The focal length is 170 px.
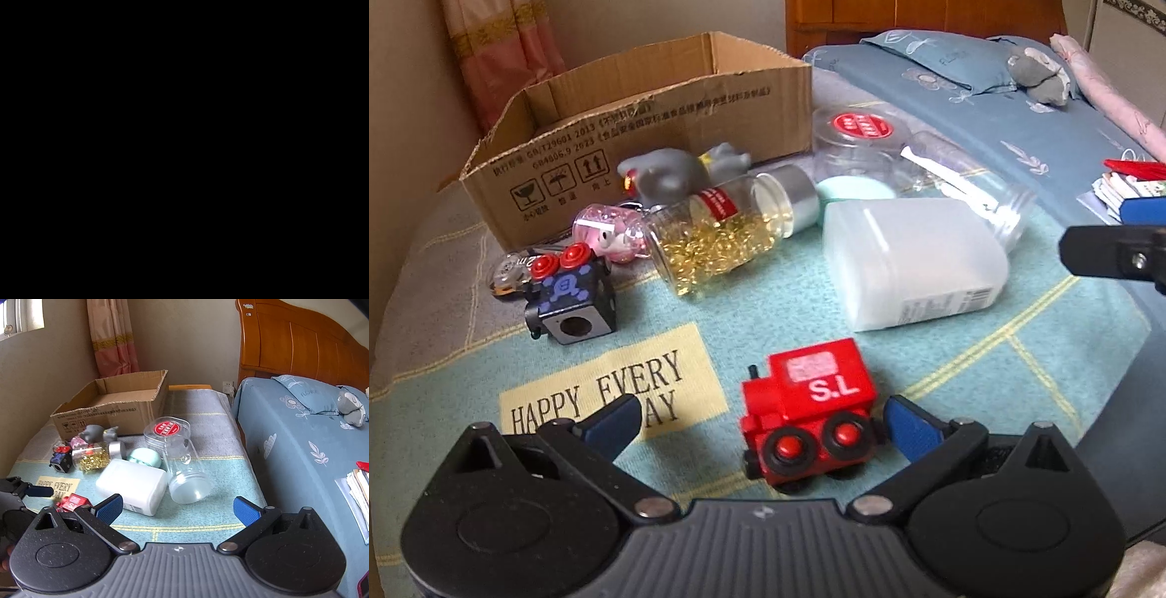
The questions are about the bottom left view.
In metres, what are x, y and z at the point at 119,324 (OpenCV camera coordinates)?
(-0.305, -0.686, 0.655)

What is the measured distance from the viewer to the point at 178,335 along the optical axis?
0.959 m

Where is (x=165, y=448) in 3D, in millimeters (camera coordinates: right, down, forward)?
(-21, -13, 282)

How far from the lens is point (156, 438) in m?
0.280

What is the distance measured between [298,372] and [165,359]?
95.7cm

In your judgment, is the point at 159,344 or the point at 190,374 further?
the point at 190,374

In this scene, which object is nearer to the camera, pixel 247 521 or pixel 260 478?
pixel 247 521

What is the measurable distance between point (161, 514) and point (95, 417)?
23.2cm

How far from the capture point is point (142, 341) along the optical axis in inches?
38.75

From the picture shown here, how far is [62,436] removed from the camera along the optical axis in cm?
34.3

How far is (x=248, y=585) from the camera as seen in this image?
0.118 ft

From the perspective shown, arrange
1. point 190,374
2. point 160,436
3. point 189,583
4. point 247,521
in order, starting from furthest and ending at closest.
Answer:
point 190,374 → point 160,436 → point 247,521 → point 189,583

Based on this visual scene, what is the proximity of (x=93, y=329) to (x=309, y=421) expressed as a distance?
1.153m

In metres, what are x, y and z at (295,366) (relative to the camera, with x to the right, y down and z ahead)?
(0.798, -0.623, 0.848)

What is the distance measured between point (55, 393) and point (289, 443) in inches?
36.46

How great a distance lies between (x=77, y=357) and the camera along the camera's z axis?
0.652 meters

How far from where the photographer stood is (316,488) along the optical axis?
1.164 ft

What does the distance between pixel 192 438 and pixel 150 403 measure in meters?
0.106

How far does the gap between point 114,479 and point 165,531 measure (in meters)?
0.092

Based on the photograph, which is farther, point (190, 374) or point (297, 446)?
point (190, 374)

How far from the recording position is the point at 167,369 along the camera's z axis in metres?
1.132

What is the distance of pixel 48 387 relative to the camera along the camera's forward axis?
19.50 inches

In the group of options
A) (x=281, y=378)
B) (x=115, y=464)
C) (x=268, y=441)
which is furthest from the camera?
(x=281, y=378)
